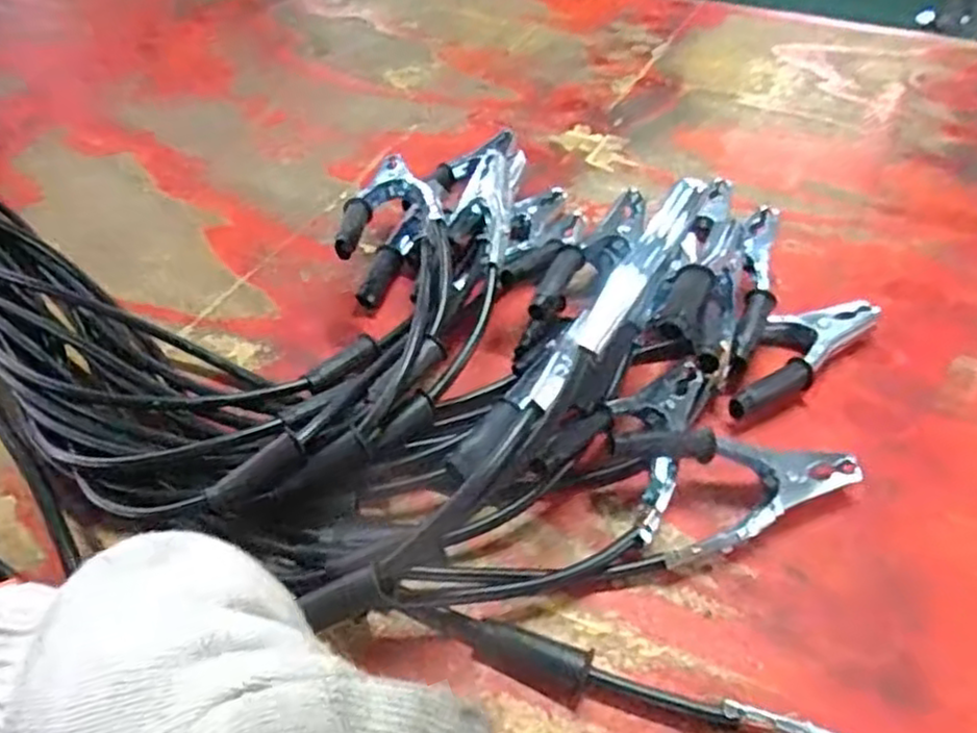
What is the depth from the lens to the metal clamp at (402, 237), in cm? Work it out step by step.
Edge pixels: (442, 201), (356, 297)
Real span across the view ≈ 10.5 cm
Apparent span = √((442 − 356)² + (297 − 201)²) = 129 px
Focal length ≈ 730 px
Distance = focal length × real span ÷ apparent span = 730 × 10.5 ÷ 129 = 59.4 cm
